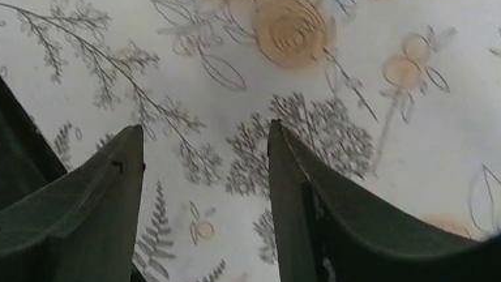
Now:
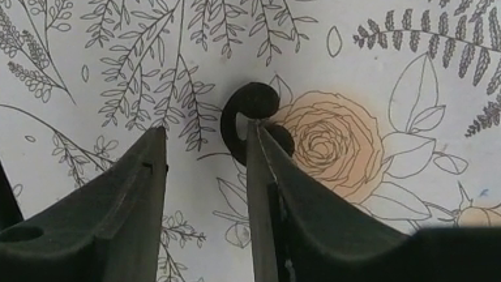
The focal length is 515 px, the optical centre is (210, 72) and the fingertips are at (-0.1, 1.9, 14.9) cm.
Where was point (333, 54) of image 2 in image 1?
out of view
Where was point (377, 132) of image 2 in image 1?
out of view
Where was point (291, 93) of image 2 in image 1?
out of view
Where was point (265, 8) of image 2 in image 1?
out of view
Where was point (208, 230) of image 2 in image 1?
[158, 50]
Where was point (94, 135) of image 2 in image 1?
[48, 0]
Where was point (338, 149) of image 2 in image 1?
out of view
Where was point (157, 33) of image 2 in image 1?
out of view
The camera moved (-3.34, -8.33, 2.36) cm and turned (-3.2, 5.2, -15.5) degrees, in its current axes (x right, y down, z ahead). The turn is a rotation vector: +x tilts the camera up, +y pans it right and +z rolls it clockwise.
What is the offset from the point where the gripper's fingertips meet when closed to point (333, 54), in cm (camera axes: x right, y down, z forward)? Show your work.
Match in image 1: out of view, so can't triangulate
Depth: about 16.1 cm
Right of the camera = (x - centre x) * depth / focal length = (333 - 210) * 16.1 / 515 = 3.8 cm
Down from the camera = (y - centre y) * depth / focal length = (54 - 72) * 16.1 / 515 = -0.6 cm
From the fingertips = (right, down, depth) - fingertips = (3.8, -0.6, 16.1) - (-0.1, 1.9, 14.9) = (3.9, -2.5, 1.2) cm
Is that point where the fingertips would close? no
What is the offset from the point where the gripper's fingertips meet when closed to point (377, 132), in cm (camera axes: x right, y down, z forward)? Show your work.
Match in image 1: out of view, so can't triangulate
Depth: about 16.2 cm
Right of the camera = (x - centre x) * depth / focal length = (377 - 210) * 16.2 / 515 = 5.3 cm
Down from the camera = (y - centre y) * depth / focal length = (132 - 72) * 16.2 / 515 = 1.9 cm
From the fingertips = (right, down, depth) - fingertips = (5.3, 1.9, 16.2) - (-0.1, 1.9, 14.9) = (5.4, 0.0, 1.3) cm
Is that point where the fingertips would close? no
